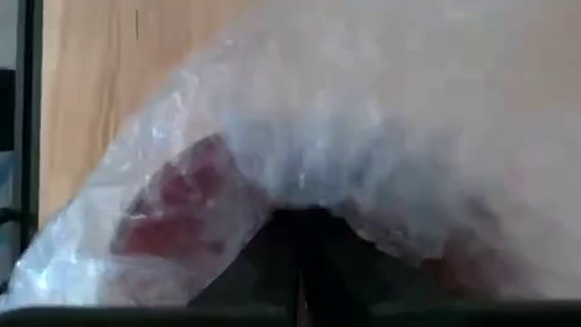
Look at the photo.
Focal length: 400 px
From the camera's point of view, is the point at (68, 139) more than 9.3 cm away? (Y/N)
Y
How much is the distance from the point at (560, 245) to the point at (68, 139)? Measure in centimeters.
Straight line: 23.0 cm.
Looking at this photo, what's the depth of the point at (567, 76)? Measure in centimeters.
Close to 16.2 cm.
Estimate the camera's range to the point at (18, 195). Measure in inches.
8.4 in.
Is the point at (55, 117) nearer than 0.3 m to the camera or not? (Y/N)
Y
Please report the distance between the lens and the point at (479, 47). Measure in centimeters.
About 16.9 cm.
